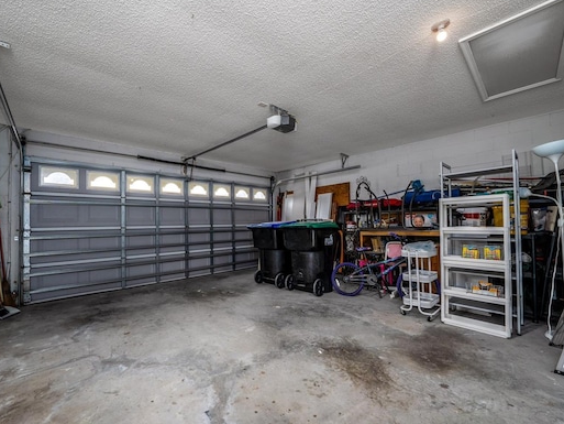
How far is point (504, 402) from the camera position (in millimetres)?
1738

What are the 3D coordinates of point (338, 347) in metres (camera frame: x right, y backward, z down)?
(0.52, -2.46, 1.29)

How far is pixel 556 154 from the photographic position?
2777 mm

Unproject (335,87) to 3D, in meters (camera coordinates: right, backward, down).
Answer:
(0.61, -3.09, -1.44)

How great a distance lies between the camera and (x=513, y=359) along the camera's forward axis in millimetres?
2286

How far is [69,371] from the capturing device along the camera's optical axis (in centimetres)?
201

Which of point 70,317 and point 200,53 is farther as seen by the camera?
point 70,317

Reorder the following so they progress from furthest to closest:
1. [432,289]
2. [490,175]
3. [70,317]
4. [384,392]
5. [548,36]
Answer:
[490,175]
[432,289]
[70,317]
[548,36]
[384,392]

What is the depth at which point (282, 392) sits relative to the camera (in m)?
1.78

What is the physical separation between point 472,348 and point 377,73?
9.36ft

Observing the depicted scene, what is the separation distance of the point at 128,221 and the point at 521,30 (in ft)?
19.3

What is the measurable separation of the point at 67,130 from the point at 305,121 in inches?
153

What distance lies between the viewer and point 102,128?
4.11 meters

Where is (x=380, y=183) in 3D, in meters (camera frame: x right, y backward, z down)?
(2.12, -5.75, -0.61)

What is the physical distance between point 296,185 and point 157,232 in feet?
12.7

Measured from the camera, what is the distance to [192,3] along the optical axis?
185 centimetres

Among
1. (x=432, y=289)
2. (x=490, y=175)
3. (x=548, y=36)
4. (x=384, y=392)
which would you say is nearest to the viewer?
(x=384, y=392)

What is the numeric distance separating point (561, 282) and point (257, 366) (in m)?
3.65

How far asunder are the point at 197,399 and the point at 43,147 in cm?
483

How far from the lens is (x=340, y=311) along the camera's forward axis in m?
3.51

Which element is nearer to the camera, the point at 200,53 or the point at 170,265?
the point at 200,53

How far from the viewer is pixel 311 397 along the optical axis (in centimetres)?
174

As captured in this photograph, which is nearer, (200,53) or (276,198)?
(200,53)
